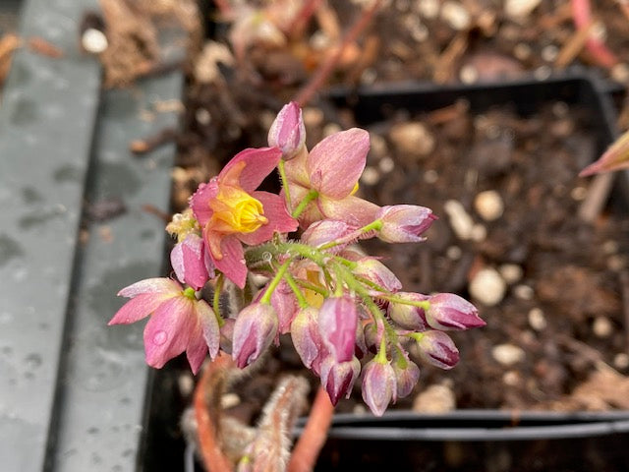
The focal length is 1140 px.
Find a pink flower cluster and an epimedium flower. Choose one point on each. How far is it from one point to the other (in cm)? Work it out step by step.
Pink flower cluster: at (299, 271), depth ≈ 14.2 cm
Epimedium flower: at (240, 210), depth ≈ 13.5 cm
Gap in the image plane ≈ 1.0 cm
Depth gap = 14.2 − 13.5 = 0.7 cm
Distance = √(gap in the image plane² + depth gap²) = √(1.0² + 0.7²) = 1.2 cm
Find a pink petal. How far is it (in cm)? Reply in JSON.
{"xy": [168, 330], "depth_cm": 13.8}
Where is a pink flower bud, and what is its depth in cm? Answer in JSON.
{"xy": [253, 332], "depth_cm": 13.2}
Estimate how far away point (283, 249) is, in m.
0.14
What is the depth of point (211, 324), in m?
0.14
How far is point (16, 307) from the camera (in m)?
0.19
